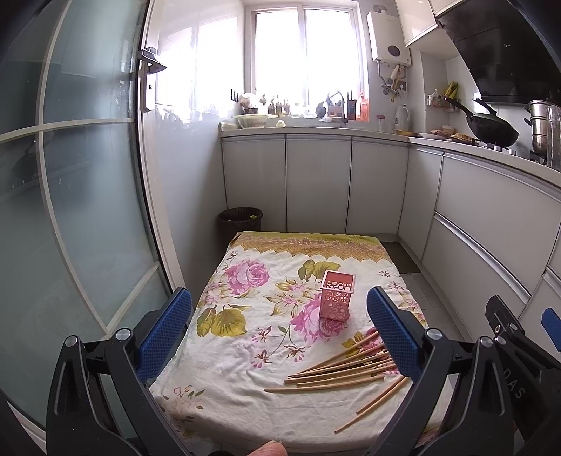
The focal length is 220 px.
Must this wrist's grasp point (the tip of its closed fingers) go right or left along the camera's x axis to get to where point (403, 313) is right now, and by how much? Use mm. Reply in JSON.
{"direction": "right", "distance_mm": 57}

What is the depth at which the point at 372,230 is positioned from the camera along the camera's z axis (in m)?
1.429

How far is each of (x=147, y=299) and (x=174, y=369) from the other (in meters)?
0.185

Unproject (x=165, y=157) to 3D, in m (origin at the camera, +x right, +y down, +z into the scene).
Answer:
(-0.420, -0.263, 0.680)

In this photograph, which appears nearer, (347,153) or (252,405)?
(252,405)

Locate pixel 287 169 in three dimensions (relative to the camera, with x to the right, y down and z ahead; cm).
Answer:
(4.3, -36.6, 129.5)

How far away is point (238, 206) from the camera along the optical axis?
55.94 inches

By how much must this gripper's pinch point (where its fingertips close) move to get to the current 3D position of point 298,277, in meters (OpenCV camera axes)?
(0.056, 0.115, 0.536)

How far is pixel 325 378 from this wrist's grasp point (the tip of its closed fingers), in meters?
0.348

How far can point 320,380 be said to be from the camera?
338mm

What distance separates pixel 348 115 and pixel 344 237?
1.265m

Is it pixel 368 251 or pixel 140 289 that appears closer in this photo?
pixel 140 289

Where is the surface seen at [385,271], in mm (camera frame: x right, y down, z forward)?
(358, 143, 665)

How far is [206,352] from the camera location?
0.398 meters

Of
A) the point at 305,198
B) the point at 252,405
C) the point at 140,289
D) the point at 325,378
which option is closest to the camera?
the point at 252,405

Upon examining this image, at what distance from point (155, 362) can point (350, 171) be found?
4.467 feet

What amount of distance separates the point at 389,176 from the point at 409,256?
559mm

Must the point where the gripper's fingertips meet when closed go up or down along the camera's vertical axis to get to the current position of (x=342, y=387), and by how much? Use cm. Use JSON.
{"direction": "down", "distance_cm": 26.8}

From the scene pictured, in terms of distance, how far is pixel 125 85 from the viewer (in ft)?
0.983

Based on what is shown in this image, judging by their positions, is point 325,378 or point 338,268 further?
point 338,268

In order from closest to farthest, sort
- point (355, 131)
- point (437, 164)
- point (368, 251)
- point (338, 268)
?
point (338, 268) < point (368, 251) < point (437, 164) < point (355, 131)

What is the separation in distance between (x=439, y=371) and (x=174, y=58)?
1.010 m

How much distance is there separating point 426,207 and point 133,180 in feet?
4.312

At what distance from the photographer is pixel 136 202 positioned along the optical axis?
0.424 metres

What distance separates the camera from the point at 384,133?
1137 millimetres

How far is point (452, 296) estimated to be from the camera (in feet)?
2.408

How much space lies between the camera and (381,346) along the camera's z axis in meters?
0.399
